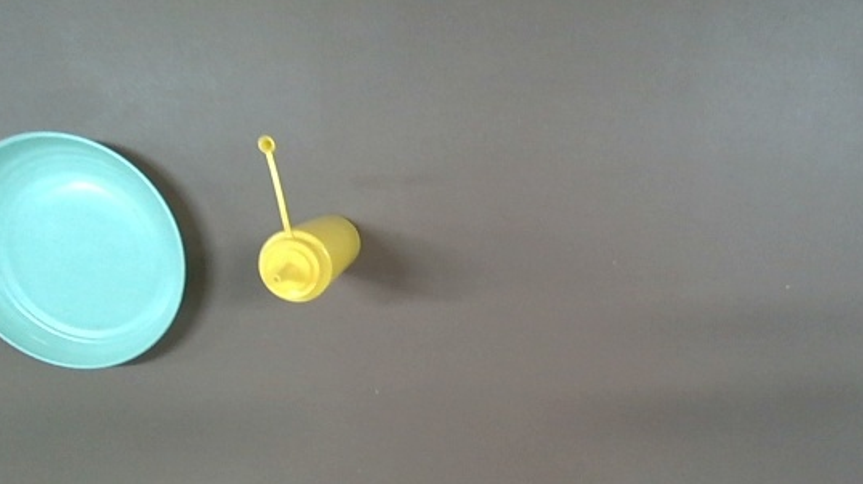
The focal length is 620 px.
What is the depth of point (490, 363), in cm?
56.5
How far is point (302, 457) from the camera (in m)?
0.59
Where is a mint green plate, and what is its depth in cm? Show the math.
Location: (71, 244)
Endpoints: (72, 135), (72, 366)
Size in pixels = 366 - 135 = 231 px
True size: about 19.7 cm
Depth = focal length * true size / size in pixels = 620 * 19.7 / 231 = 52.9 cm
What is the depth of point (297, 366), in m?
0.57
